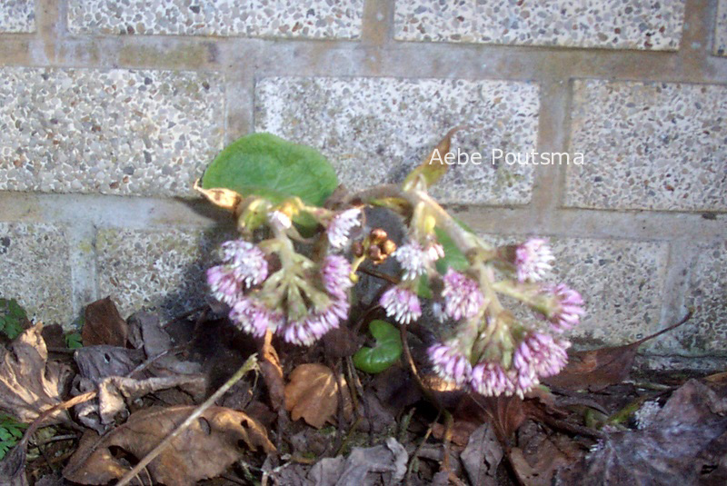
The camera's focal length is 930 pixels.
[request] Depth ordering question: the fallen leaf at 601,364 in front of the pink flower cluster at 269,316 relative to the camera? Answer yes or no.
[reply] No.
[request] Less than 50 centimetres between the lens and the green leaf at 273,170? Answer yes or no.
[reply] No.
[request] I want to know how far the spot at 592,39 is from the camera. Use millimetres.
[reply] 648 millimetres.
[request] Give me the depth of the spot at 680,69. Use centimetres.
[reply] 65.6 centimetres.
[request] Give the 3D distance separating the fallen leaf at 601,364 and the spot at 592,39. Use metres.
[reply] 0.231 metres.
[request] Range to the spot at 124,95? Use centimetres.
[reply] 65.6 centimetres.
